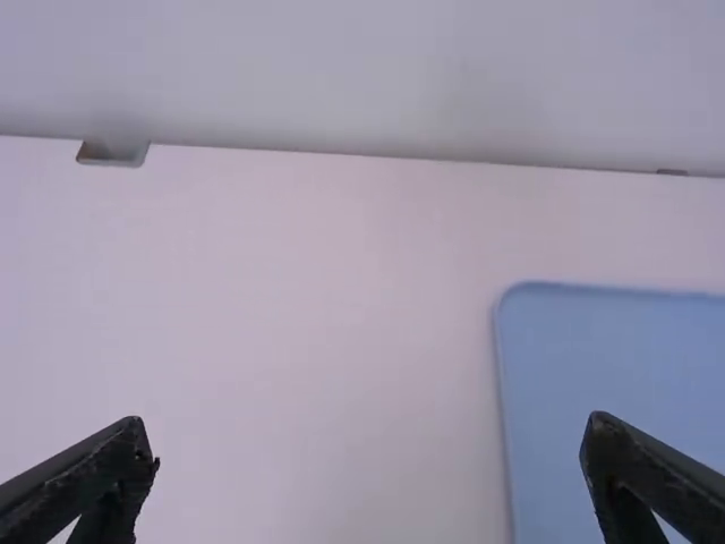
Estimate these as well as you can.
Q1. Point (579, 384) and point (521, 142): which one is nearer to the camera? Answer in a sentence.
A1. Point (579, 384) is nearer.

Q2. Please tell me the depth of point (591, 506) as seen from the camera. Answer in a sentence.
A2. The depth is 296 millimetres.

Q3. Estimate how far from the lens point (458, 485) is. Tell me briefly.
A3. 300 millimetres or so.

